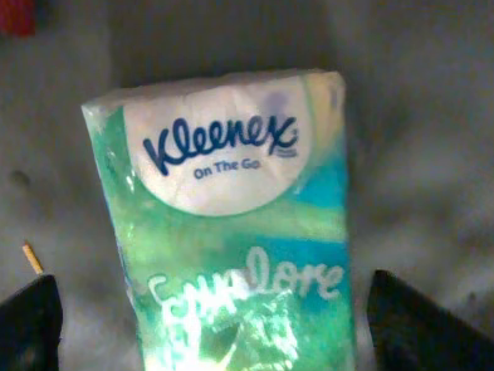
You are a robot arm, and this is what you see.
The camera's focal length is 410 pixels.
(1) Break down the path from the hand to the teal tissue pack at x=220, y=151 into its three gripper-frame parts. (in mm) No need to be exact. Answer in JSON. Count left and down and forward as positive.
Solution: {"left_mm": -1, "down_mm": -39, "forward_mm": -2}
